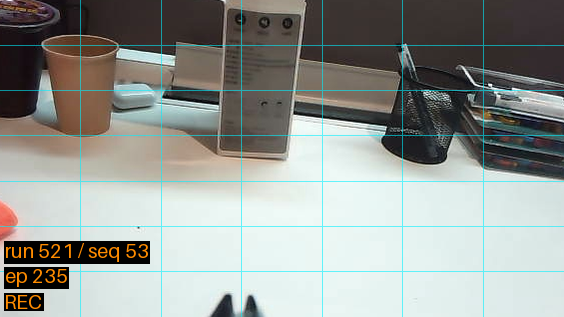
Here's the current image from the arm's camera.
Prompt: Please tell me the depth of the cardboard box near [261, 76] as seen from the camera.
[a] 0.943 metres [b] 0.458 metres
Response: [b] 0.458 metres

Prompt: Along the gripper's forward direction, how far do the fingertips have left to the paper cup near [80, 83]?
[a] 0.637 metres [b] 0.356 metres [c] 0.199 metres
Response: [b] 0.356 metres

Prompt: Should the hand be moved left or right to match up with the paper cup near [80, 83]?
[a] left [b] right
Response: [a] left

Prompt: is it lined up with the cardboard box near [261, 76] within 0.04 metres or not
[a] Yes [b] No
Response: [b] No

